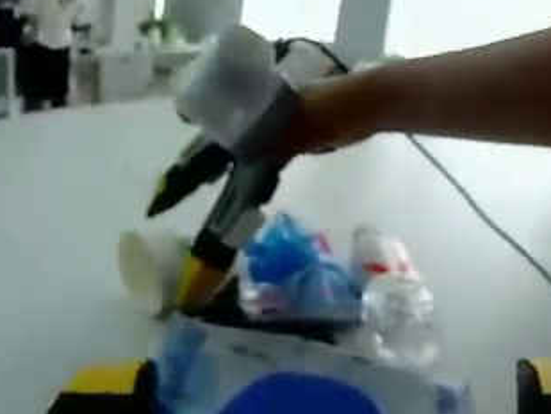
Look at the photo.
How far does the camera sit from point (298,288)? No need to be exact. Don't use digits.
thirty centimetres
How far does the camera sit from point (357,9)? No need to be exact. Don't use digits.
three hundred centimetres
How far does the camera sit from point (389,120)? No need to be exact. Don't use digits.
twenty-five centimetres
